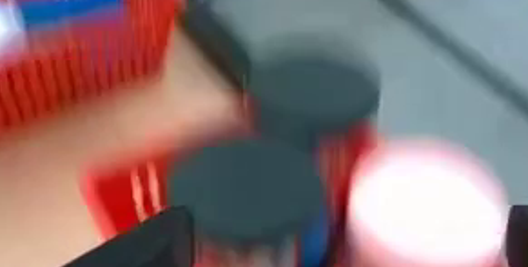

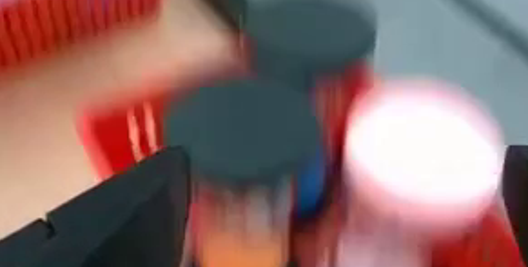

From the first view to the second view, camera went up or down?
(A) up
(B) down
B
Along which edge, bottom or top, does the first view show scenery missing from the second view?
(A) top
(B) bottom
A
